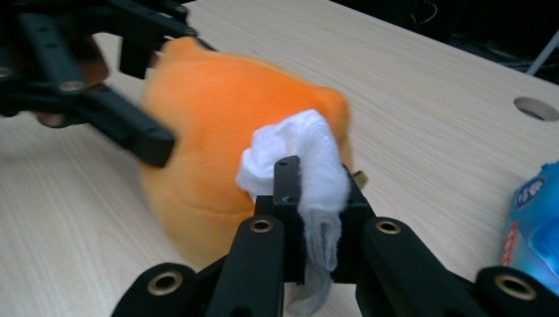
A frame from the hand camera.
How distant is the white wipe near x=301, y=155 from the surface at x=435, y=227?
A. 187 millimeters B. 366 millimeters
A
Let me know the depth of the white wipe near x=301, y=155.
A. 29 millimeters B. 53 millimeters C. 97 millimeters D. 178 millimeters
C
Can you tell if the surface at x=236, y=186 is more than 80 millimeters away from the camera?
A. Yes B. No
A
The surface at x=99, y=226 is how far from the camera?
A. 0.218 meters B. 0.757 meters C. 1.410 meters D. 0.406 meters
A
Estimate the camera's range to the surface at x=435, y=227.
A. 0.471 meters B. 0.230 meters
B
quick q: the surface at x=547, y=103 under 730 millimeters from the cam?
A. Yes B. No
A
